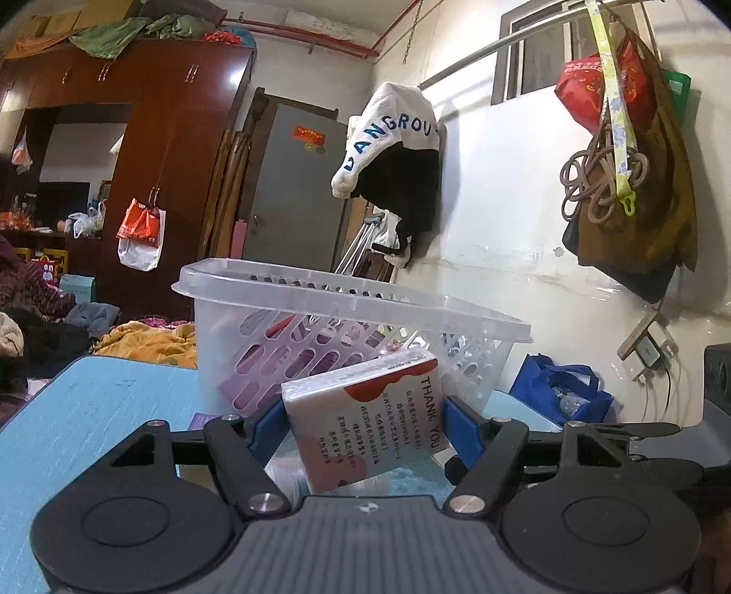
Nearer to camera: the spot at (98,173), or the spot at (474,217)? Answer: spot at (474,217)
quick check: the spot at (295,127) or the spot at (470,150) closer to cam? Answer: spot at (470,150)
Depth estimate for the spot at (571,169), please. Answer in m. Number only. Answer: 0.61
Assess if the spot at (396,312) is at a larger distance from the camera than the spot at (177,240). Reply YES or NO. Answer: NO
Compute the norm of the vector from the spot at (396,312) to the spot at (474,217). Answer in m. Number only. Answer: 1.13
